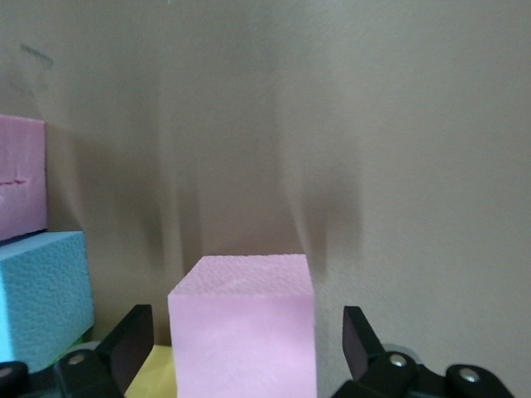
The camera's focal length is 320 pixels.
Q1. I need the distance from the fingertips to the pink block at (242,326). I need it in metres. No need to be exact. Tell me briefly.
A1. Around 0.03 metres to the pink block at (242,326).

